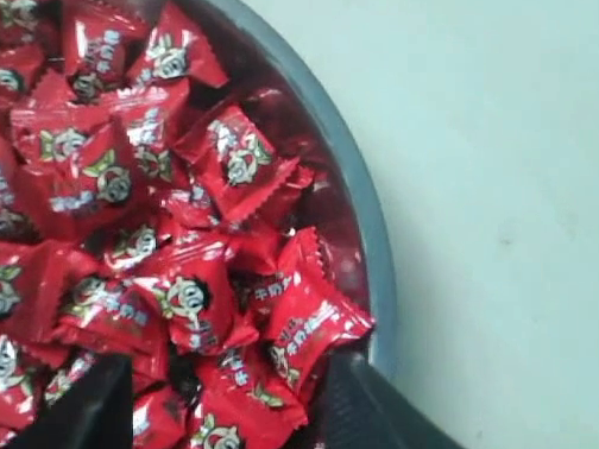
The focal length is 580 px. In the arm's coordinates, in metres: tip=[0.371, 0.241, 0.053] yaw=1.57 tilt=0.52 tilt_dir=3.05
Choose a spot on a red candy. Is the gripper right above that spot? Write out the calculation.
Red candy: at (177, 54)
Where the gripper would land: (218, 373)
Offset right in the picture ~ -0.015 m
Offset up in the picture ~ 0.097 m
Picture right, in the arm's axes = (cos(yaw), sin(yaw)) = (cos(1.57), sin(1.57)) = (0.001, 1.000)
Picture up, in the arm's axes = (-sin(yaw), cos(yaw)) = (-1.000, 0.001)
Move = offset right * picture right + offset up * picture up = -0.015 * (0.001, 1.000) + 0.097 * (-1.000, 0.001) = (-0.097, -0.015) m
New position = tip + move = (0.371, 0.241) + (-0.097, -0.015) = (0.274, 0.226) m
Length of the move = sqrt((-0.097)**2 + (-0.015)**2) = 0.098 m
Lined up (within 0.02 m)? 0.098 >= 0.02, so no
